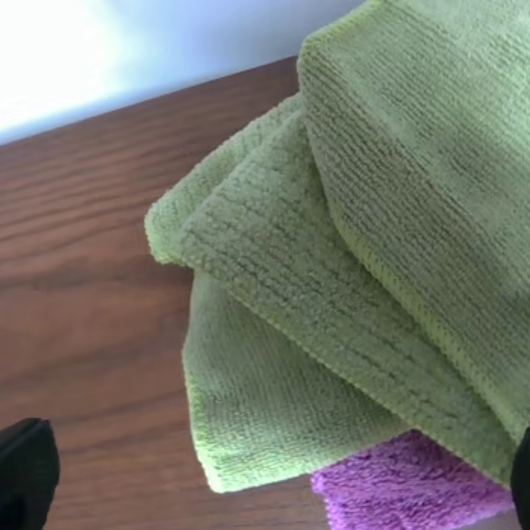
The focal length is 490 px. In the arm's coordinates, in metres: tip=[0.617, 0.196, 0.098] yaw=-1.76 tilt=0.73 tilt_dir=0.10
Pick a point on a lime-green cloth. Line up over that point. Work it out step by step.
Lime-green cloth: at (467, 233)
Where the gripper would land: (322, 429)
Offset right in the image ≈ 0.044 m
Offset up in the image ≈ 0.054 m
Image right, in the arm's axes = (cos(yaw), sin(yaw)) = (cos(-1.76), sin(-1.76)) = (-0.188, -0.982)
Image up, in the arm's axes = (-sin(yaw), cos(yaw)) = (0.982, -0.188)
Move = offset right × image right + offset up × image up = 0.044 × (-0.188, -0.982) + 0.054 × (0.982, -0.188) = (0.045, -0.053) m
New position = tip + move = (0.617, 0.196) + (0.045, -0.053) = (0.662, 0.143) m
Length of the move = √(0.045² + (-0.053)²) = 0.070 m
Lined up before moving (within 0.02 m)? 0.070 ≥ 0.02, so no
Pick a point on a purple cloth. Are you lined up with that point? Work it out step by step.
Purple cloth: at (403, 492)
Where the gripper would land: (322, 429)
Offset right in the image ≈ 0.023 m
Offset up in the image ≈ -0.020 m
Image right, in the arm's axes = (cos(yaw), sin(yaw)) = (cos(-1.76), sin(-1.76)) = (-0.188, -0.982)
Image up, in the arm's axes = (-sin(yaw), cos(yaw)) = (0.982, -0.188)
Move = offset right × image right + offset up × image up = 0.023 × (-0.188, -0.982) + (-0.020) × (0.982, -0.188) = (-0.024, -0.019) m
New position = tip + move = (0.617, 0.196) + (-0.024, -0.019) = (0.593, 0.177) m
Length of the move = √((-0.024)² + (-0.019)²) = 0.031 m
Lined up (within 0.02 m)? 0.031 ≥ 0.02, so no
